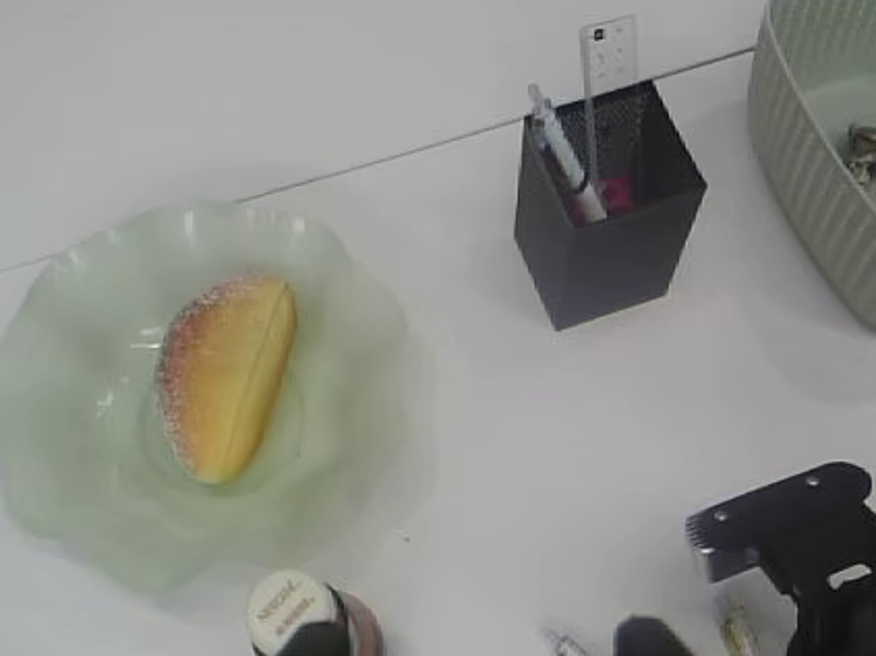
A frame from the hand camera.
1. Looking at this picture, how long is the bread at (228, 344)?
It comes to about 4 inches.
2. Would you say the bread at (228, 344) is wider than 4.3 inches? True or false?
False.
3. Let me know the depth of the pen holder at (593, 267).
Looks like 21 inches.
